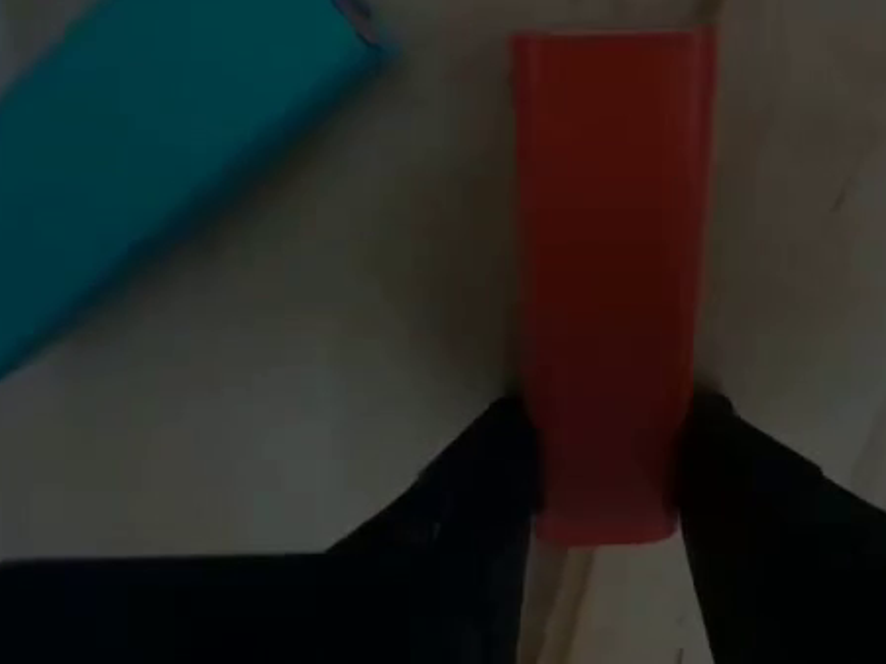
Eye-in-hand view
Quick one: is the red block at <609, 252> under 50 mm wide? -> yes
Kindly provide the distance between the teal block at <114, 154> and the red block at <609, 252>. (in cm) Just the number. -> 6
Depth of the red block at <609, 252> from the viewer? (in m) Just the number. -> 0.08
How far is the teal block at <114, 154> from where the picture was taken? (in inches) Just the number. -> 3
